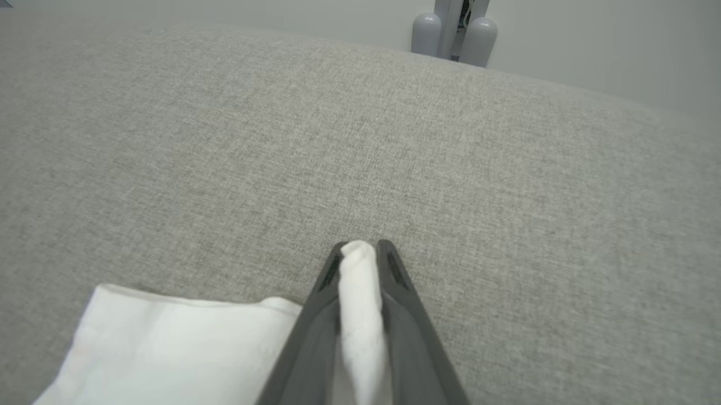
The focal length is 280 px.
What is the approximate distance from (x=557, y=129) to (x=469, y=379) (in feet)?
0.357

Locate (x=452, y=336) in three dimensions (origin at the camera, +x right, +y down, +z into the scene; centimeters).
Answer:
(2.7, 3.3, 8.2)

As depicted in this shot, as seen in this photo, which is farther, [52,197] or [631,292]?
[52,197]

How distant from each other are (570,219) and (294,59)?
0.151 meters

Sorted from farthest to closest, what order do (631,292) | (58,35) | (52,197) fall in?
(58,35), (52,197), (631,292)

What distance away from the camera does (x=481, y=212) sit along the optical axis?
0.328ft

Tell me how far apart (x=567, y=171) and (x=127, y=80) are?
223mm

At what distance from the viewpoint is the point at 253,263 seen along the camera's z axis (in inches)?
3.77

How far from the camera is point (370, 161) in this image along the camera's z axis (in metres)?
0.113

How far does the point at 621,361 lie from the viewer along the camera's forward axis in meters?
0.077

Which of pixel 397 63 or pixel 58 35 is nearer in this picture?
pixel 397 63

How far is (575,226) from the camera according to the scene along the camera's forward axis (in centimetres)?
9.6

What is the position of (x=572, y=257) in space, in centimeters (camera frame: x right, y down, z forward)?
(7.0, 1.1, 9.1)

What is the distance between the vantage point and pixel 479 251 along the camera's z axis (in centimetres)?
9.3

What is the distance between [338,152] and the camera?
0.116 metres

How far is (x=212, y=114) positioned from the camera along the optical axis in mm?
131

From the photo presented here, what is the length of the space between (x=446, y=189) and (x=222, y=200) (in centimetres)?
8.6

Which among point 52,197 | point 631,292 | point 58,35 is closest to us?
point 631,292

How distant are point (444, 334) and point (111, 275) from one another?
0.378ft

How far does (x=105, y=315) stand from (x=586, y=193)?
173mm

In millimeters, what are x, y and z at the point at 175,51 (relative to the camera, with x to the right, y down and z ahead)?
(-111, -103, 162)

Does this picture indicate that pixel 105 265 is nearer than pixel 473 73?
Yes

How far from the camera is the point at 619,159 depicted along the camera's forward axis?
110 mm
